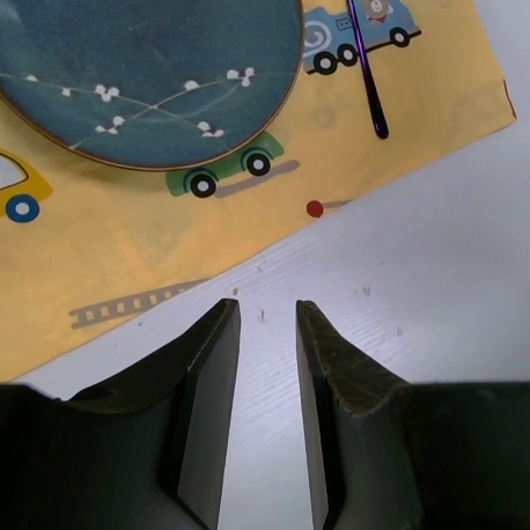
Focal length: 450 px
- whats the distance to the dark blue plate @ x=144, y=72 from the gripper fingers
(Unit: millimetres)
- That's about 227 millimetres.
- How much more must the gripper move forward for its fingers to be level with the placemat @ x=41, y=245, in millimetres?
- Around 107 millimetres forward.
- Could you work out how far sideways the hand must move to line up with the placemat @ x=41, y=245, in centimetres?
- From here, 14.8 centimetres to the left.
